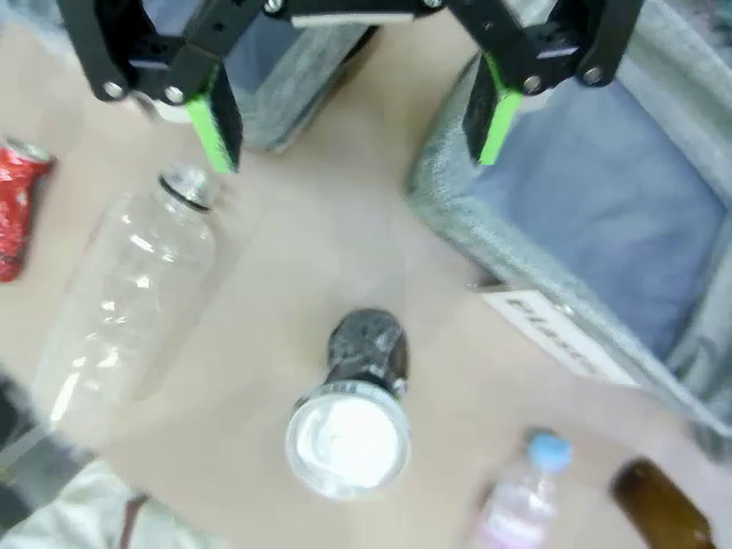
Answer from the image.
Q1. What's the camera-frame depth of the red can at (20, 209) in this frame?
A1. About 256 millimetres.

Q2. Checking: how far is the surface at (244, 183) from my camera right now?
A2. About 279 millimetres.

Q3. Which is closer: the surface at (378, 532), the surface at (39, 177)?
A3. The surface at (39, 177).

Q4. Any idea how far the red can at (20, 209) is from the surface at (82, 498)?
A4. About 339 millimetres.

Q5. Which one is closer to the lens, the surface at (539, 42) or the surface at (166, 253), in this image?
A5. The surface at (539, 42).

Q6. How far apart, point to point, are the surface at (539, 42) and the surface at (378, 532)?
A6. About 377 millimetres.

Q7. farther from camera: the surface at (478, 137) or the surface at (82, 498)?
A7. The surface at (82, 498).

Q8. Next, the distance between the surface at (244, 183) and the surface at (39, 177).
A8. About 188 millimetres.

